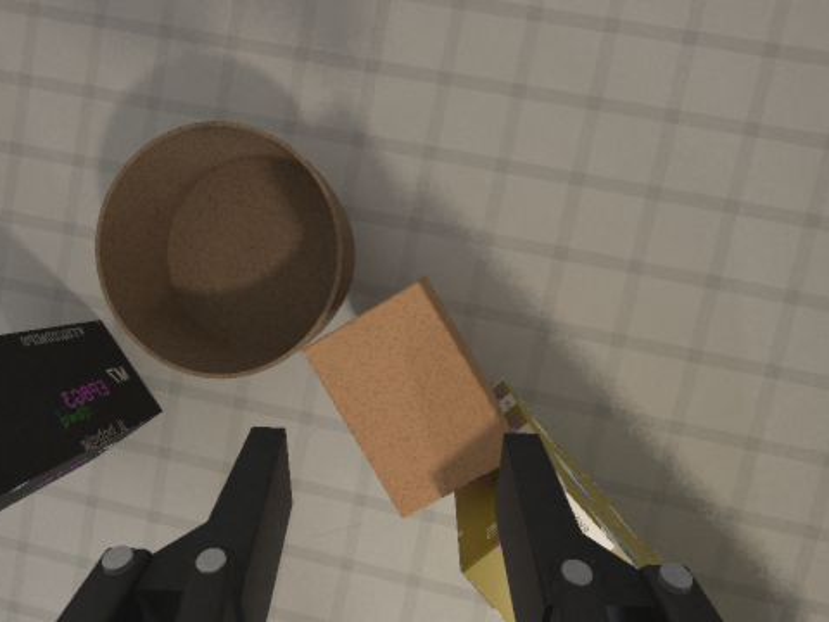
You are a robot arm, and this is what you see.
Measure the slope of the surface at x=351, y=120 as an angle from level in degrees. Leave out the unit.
0
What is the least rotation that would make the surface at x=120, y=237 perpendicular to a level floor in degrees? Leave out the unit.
1
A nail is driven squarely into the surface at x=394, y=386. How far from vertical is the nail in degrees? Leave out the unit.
0
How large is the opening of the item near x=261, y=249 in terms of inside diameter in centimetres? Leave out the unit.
12
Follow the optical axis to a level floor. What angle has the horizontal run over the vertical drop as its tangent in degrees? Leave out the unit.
5
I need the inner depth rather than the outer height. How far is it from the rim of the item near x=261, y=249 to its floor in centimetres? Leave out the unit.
7
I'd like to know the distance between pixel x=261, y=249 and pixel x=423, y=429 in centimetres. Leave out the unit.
19
